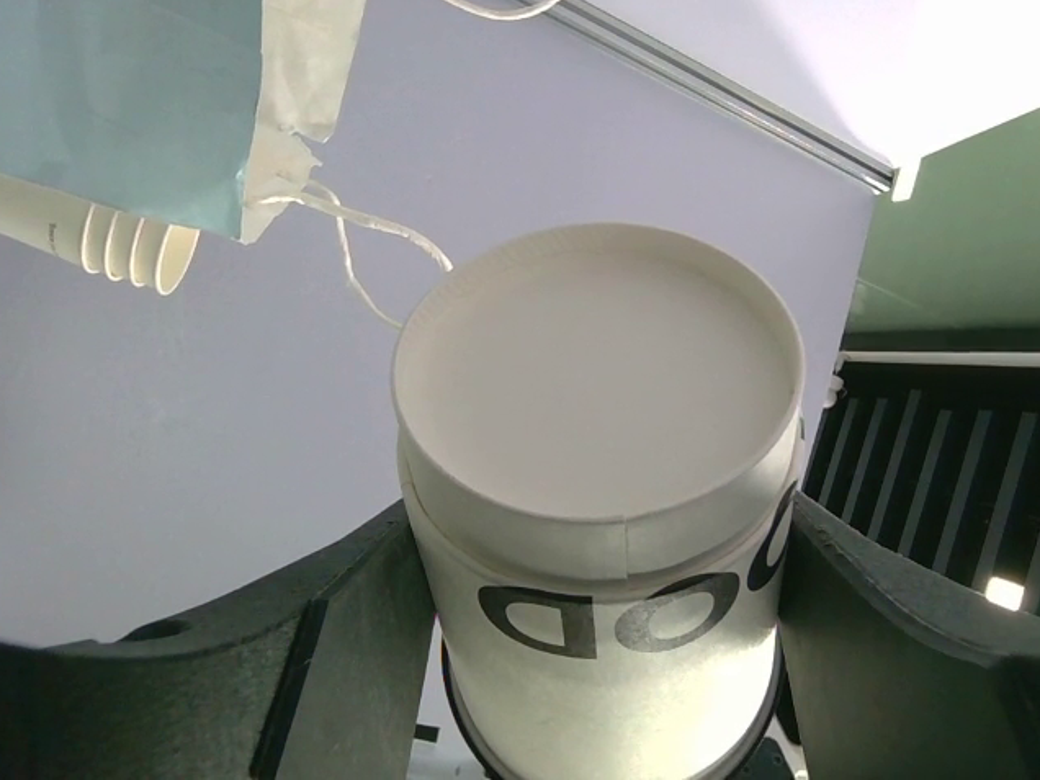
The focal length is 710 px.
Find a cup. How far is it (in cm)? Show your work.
Pixel: (599, 354)
Opposite edges: (406, 502), (787, 502)
Size in pixels = 787 - 406 = 381 px
True size ~ 5.6 cm
Distance = focal length * true size / size in pixels = 710 * 5.6 / 381 = 10.4 cm
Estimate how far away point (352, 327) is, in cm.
80.2
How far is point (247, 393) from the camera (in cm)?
76.8
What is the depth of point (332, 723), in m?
0.083
